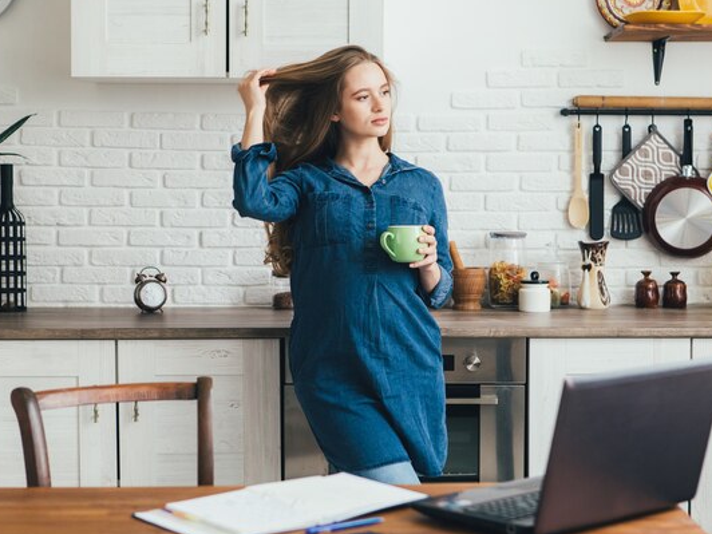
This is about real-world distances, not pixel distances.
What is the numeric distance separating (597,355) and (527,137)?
1.01 metres

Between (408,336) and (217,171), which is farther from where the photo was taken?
(217,171)

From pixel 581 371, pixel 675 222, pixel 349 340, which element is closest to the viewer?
pixel 349 340

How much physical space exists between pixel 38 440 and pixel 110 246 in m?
2.18

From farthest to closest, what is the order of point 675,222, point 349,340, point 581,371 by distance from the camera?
point 675,222 → point 581,371 → point 349,340

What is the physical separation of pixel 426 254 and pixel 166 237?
5.38ft

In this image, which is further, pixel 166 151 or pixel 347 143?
pixel 166 151

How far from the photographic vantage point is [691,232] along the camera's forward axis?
4234 millimetres

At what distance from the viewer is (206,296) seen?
14.0 ft

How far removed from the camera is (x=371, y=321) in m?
2.94

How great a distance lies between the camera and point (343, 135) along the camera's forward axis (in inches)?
122

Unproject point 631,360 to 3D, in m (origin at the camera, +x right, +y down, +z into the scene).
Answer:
(0.86, 0.29, 3.57)

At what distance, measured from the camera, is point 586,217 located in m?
4.25

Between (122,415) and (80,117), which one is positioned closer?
(122,415)

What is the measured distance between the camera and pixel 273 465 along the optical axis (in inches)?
142

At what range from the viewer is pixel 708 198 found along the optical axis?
4213mm

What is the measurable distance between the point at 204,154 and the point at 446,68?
94 cm

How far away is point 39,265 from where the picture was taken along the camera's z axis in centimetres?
425

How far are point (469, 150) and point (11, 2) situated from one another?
175 centimetres

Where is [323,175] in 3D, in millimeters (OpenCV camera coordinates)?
(-86, -240, 3037)

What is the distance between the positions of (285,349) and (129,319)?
59 cm

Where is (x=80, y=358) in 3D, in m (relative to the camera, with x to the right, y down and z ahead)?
(-0.85, 0.28, 3.56)

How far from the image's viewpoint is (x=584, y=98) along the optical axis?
4.19 metres
